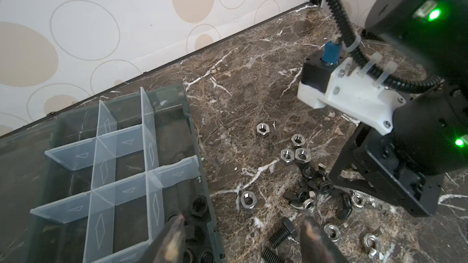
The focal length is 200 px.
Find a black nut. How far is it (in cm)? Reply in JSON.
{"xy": [199, 204], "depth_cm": 26.5}
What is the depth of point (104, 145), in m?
0.287
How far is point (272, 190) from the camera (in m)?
0.288
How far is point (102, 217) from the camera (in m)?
0.239
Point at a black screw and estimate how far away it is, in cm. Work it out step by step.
Location: (286, 230)
Endpoints: (269, 238), (293, 225)
Size in the image = sqrt((293 - 269)^2 + (238 - 225)^2) = 27 px
Real size ≈ 3.3 cm
Distance from the camera = focal length * real size / size in the image = 200 * 3.3 / 27 = 24.4 cm
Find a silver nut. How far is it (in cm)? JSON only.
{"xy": [302, 152], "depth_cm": 31.8}
